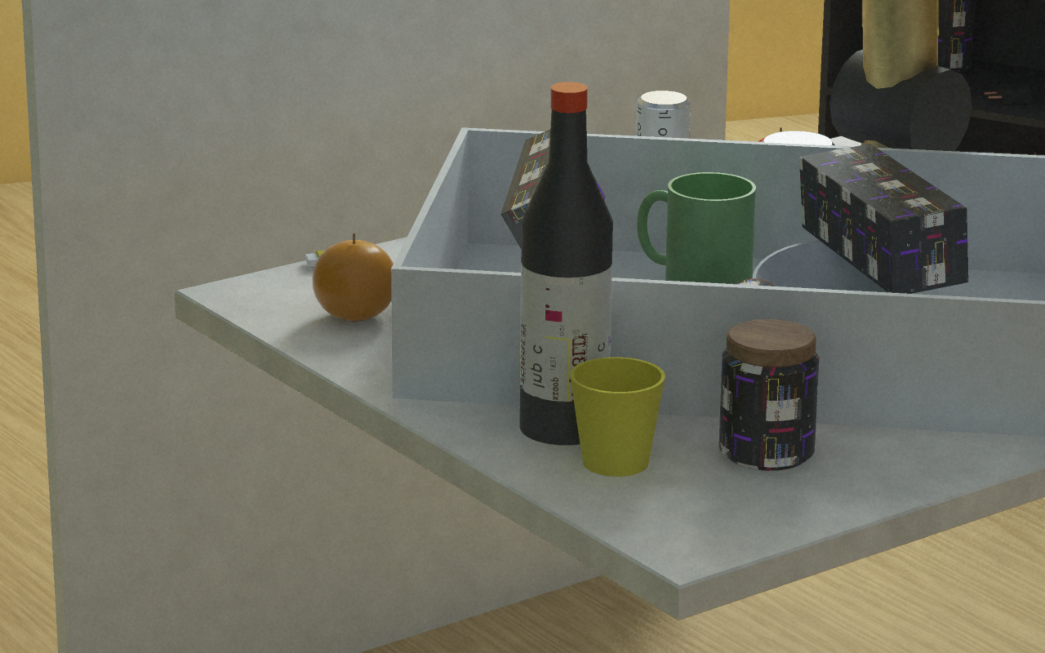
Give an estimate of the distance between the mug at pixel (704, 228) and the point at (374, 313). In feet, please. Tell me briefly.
~1.0 feet
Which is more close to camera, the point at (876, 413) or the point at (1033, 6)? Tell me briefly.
The point at (876, 413) is closer to the camera.
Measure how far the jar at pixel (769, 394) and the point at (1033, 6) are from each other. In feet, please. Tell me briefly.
Estimated: 6.5 feet.
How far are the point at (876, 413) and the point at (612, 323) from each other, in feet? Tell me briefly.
Straight line: 0.8 feet.
